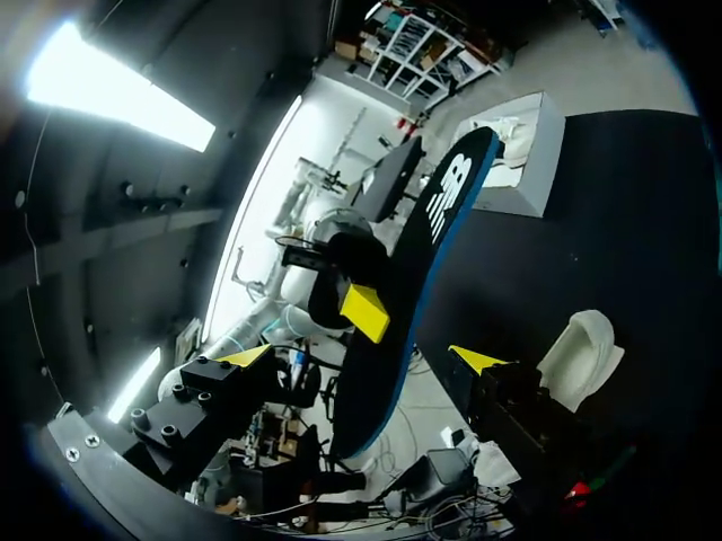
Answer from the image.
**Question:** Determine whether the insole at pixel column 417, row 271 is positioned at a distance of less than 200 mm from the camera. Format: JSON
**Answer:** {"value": true}

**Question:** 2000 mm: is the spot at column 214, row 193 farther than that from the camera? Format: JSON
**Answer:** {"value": true}

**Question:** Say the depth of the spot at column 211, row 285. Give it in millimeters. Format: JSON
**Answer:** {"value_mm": 4323}

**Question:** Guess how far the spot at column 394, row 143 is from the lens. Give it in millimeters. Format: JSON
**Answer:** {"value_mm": 4474}

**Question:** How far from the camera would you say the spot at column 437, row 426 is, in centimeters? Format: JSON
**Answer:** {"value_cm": 117.8}

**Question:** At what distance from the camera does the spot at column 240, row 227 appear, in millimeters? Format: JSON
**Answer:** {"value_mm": 4236}

